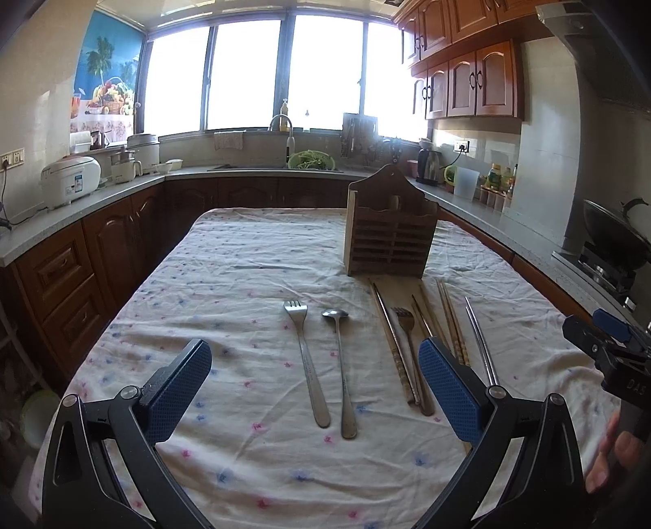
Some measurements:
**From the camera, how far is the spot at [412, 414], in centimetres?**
18.9 cm or so.

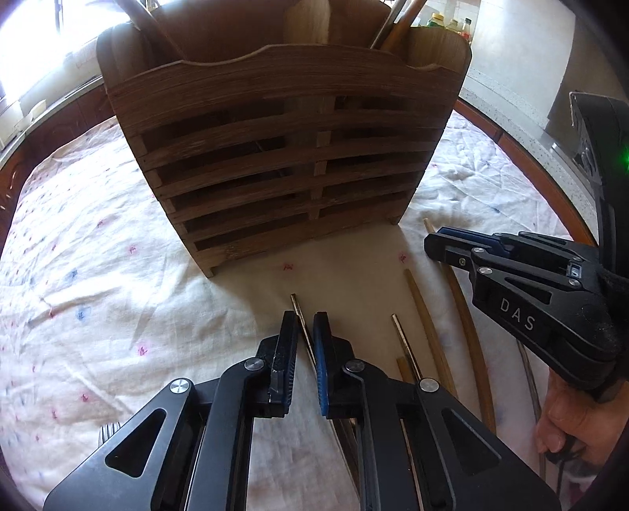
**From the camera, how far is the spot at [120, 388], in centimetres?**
9.5 cm or so.

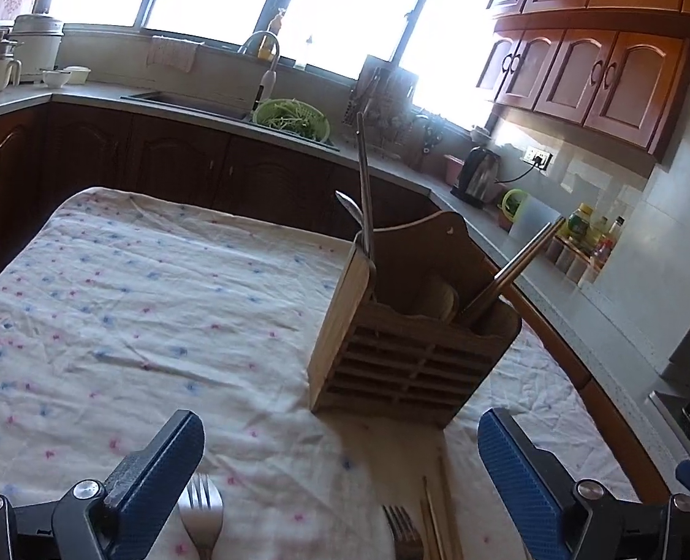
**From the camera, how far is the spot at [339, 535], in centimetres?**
21.3 cm or so.

